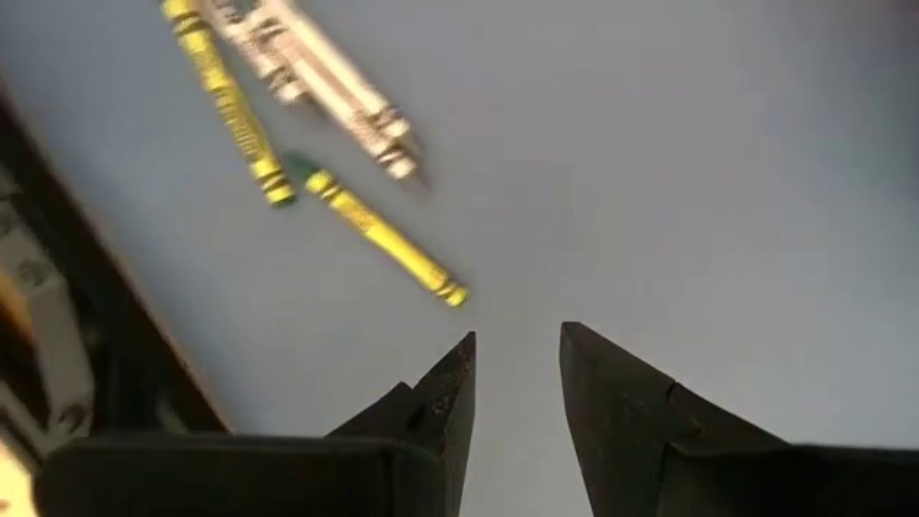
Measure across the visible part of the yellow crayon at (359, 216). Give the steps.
Real size ≈ 9.4 cm
Edges: (285, 154), (462, 302)
Apparent size = sqrt((462 - 285)^2 + (302 - 154)^2) = 231 px
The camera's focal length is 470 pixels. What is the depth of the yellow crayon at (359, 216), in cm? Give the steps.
Distance = focal length * real size / apparent size = 470 * 9.4 / 231 = 19.1 cm
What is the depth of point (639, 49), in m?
0.18
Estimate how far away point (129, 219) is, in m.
0.19
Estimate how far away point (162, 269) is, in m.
0.20
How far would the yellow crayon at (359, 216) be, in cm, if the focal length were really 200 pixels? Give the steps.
Distance = focal length * real size / apparent size = 200 * 9.4 / 231 = 8.1 cm
